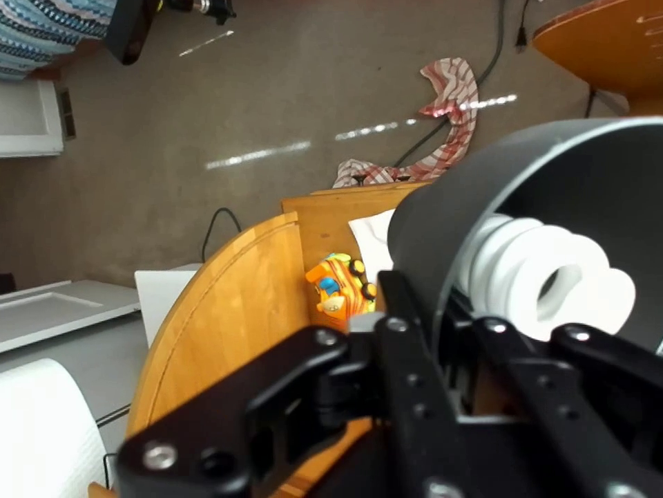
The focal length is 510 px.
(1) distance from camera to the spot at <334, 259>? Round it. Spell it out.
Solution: eighty-three centimetres
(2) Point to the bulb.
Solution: <586, 305>
